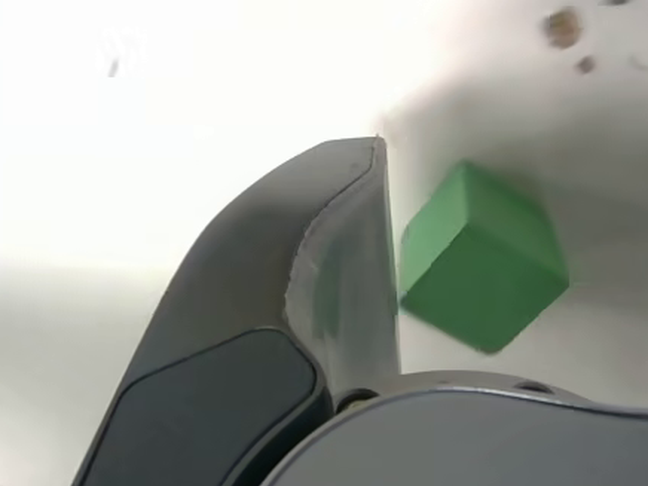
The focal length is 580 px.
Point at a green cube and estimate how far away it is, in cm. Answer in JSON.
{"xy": [483, 269], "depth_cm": 17.6}
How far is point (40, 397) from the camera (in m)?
0.286
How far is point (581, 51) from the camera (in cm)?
18.0
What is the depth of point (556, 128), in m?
0.194
